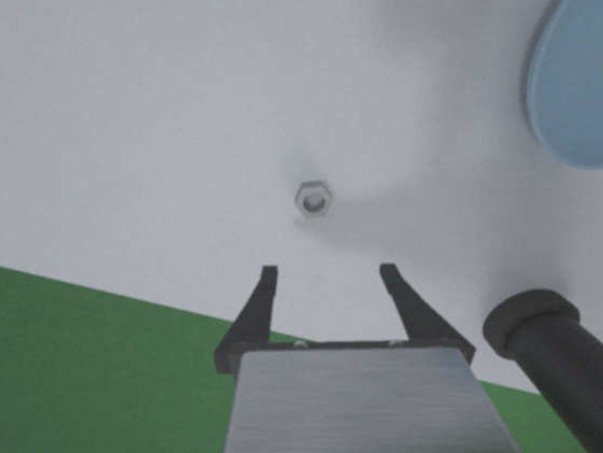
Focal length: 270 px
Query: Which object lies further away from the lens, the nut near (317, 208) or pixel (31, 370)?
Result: pixel (31, 370)
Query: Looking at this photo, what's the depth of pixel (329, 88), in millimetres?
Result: approximately 184mm
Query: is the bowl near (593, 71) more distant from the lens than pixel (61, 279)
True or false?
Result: false
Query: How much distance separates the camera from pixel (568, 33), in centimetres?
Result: approximately 17.3cm
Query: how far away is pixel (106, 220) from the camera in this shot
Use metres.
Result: approximately 0.219m
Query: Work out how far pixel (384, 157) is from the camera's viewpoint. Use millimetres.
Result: approximately 208mm
